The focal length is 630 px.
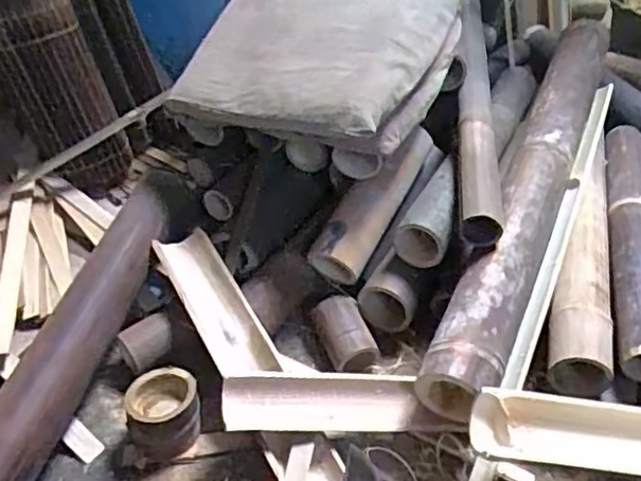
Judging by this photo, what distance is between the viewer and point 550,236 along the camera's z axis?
793mm

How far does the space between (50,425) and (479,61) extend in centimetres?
81.9

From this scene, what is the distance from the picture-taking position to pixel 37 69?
0.86m

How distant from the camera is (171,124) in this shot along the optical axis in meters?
0.93

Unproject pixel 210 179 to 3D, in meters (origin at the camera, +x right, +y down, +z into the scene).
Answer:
(-0.166, -0.092, 0.972)

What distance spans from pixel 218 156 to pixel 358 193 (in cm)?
22.6

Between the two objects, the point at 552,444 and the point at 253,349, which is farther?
the point at 253,349

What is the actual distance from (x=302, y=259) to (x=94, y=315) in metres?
0.27

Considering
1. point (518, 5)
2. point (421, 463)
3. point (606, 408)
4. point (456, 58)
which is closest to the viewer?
point (606, 408)

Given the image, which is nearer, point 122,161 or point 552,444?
point 552,444

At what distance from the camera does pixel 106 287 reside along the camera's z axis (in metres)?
0.74

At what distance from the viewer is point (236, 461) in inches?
27.05

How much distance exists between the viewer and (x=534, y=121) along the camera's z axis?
933 mm

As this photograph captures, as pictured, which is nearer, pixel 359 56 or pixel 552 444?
pixel 552 444

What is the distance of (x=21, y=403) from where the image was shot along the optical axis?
2.128 feet

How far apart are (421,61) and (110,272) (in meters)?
0.45

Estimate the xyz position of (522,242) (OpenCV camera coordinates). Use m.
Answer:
(0.243, 0.002, 0.749)

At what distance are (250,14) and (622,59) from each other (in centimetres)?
65.5

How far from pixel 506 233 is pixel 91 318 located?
19.04 inches

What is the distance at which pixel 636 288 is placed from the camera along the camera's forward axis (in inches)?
27.99

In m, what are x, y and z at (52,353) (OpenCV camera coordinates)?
(-0.279, 0.118, 0.681)

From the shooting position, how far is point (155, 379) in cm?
70.8

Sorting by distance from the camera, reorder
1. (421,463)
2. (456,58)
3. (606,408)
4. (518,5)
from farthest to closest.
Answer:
1. (518,5)
2. (456,58)
3. (421,463)
4. (606,408)
